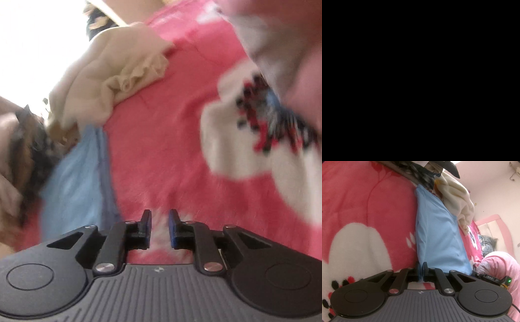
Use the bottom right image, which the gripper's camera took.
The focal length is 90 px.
How far is the cream garment near (455, 198) from where the picture was taken?
approximately 38.5 centimeters
Which has the larger depth value, the blue shirt near (439, 235) or the pale pink wall near (489, 191)?
the pale pink wall
Quick one: depth of the red blanket near (365, 201)?
approximately 12.0 centimeters
What is the depth separation between the spot at (431, 169) and the spot at (490, 260), the farther of the two?
approximately 17.1 centimeters
What is the true 3D distance from the cream garment near (455, 198) to the pale pink wall near (489, 191)?
approximately 170.4 centimeters
Depth-wise, the spot at (469, 220) or the spot at (409, 169): which comes first?
the spot at (409, 169)
